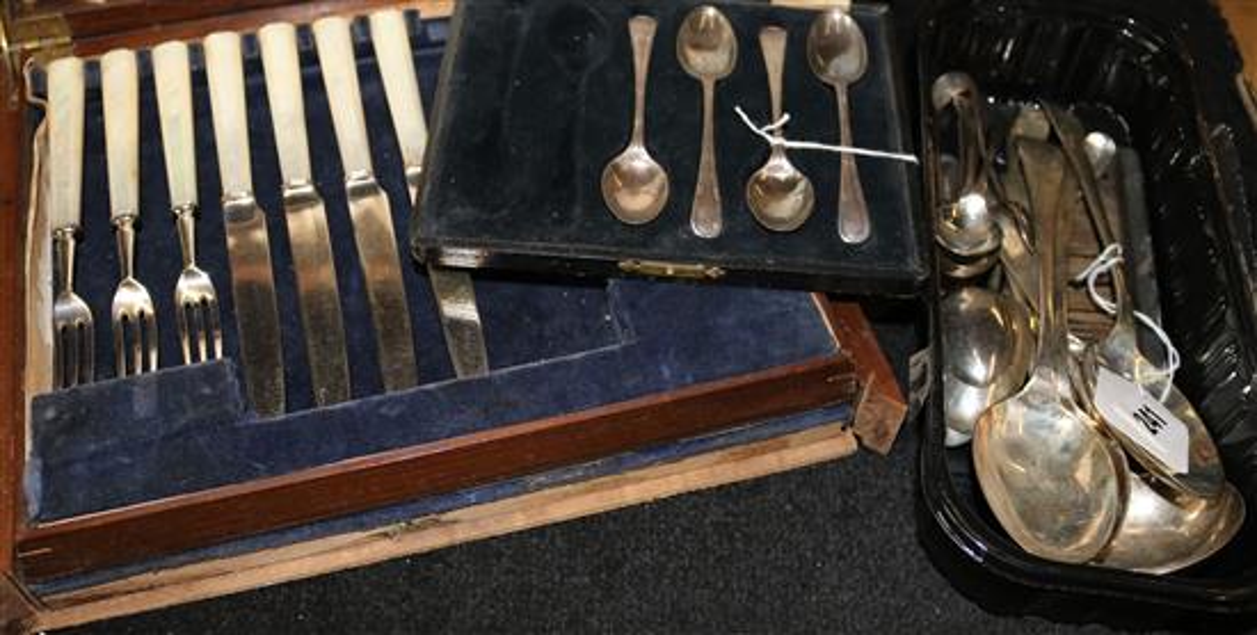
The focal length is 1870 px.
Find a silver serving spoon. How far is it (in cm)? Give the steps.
Position in the image: (1043, 419)
Opposite edges: (1043, 145), (1057, 560)
Apparent size = √((1057 − 1043)² + (560 − 145)²) = 415 px
Physical size ≈ 19.1 cm
Depth = focal length × physical size ÷ apparent size = 1870 × 19.1 ÷ 415 = 86.1 cm
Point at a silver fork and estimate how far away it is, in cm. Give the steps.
Position in the image: (67, 224)
Opposite edges: (62, 58), (71, 384)
Apparent size = √((71 − 62)² + (384 − 58)²) = 326 px
Physical size ≈ 15.7 cm
Depth = focal length × physical size ÷ apparent size = 1870 × 15.7 ÷ 326 = 90.1 cm
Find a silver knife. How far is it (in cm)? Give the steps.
Position in the image: (243, 224)
Opposite edges: (220, 33), (270, 412)
Apparent size = √((270 − 220)² + (412 − 33)²) = 382 px
Physical size ≈ 18.1 cm
Depth = focal length × physical size ÷ apparent size = 1870 × 18.1 ÷ 382 = 88.6 cm
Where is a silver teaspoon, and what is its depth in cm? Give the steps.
Position in the image: (842, 71)
Opposite edges: (833, 10), (855, 243)
Apparent size = √((855 − 833)² + (243 − 10)²) = 234 px
Physical size ≈ 11.7 cm
Depth = focal length × physical size ÷ apparent size = 1870 × 11.7 ÷ 234 = 93.5 cm
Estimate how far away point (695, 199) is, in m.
0.876
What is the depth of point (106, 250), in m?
0.911
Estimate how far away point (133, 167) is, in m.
0.913
